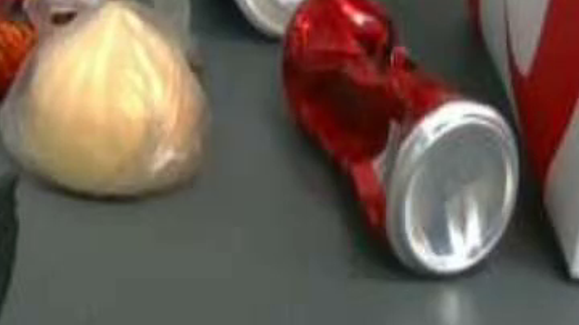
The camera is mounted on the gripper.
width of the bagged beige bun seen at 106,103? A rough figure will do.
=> About 80 mm.
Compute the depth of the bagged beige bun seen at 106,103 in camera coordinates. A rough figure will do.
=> About 325 mm.
